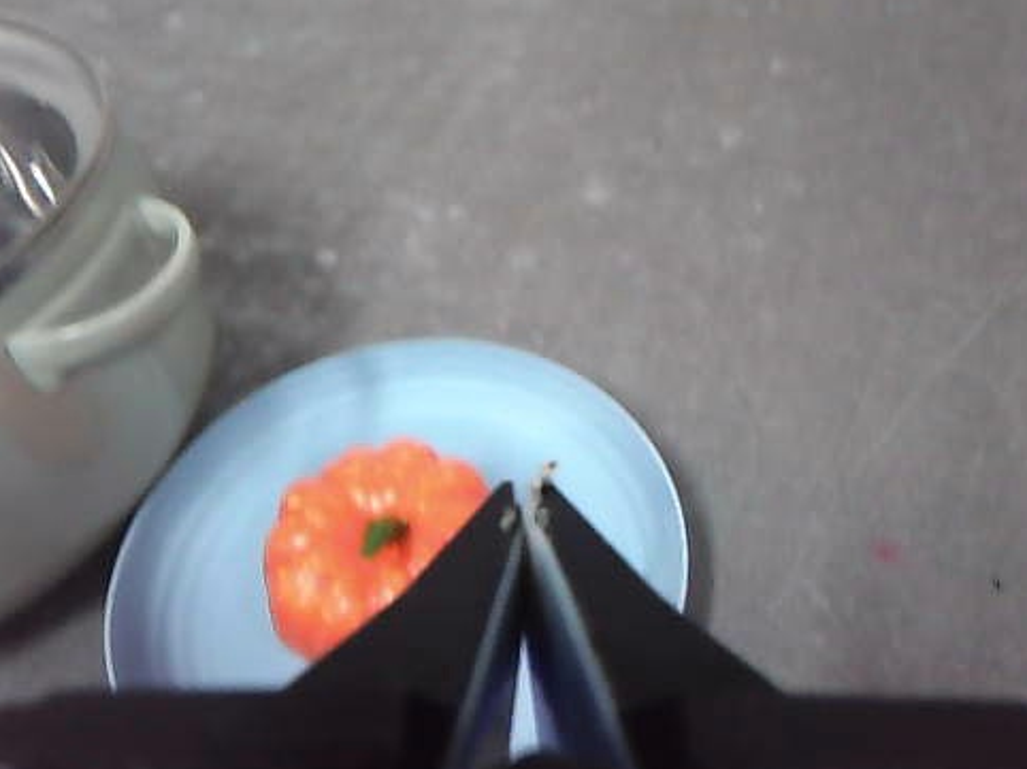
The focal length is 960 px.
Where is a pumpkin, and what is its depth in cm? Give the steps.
Position in the image: (365, 525)
Edges: (271, 614), (434, 451)
Span in the image = √((434 − 271)² + (614 − 451)²) = 231 px
Real span ≈ 7.2 cm
Distance = focal length × real span ÷ span in the image = 960 × 7.2 ÷ 231 = 29.9 cm
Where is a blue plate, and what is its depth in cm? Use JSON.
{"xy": [497, 407], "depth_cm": 39.9}
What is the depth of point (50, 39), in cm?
37.7
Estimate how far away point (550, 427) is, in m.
0.391
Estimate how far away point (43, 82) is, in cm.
38.2
